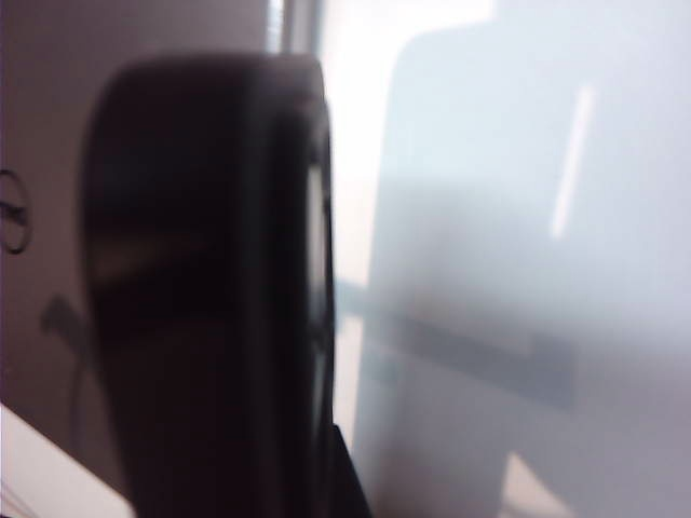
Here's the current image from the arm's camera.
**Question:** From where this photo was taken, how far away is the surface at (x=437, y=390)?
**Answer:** Roughly 5.6 inches.

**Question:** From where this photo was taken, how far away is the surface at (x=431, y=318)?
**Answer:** Roughly 5.6 inches.

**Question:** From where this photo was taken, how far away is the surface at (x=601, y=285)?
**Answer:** Roughly 4.6 inches.

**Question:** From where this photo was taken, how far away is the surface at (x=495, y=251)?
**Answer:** Roughly 5.1 inches.

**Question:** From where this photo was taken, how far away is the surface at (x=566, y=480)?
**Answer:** Roughly 5.0 inches.

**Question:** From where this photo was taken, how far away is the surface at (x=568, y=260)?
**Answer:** Roughly 4.7 inches.

